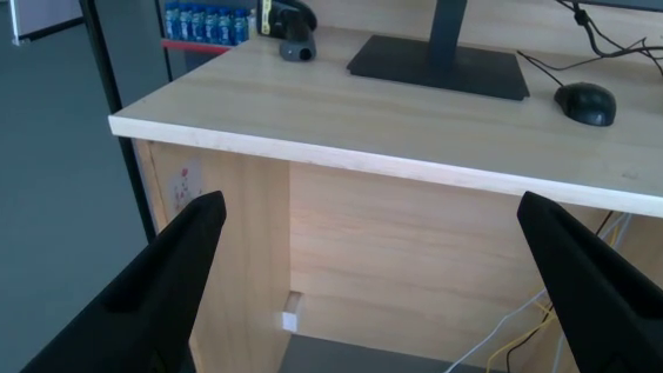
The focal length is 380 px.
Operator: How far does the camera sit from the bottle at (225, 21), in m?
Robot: Roughly 1.323 meters.
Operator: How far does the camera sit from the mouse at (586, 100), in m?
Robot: Roughly 0.414 meters.
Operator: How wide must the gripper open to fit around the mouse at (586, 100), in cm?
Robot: Around 6.8 centimeters across.
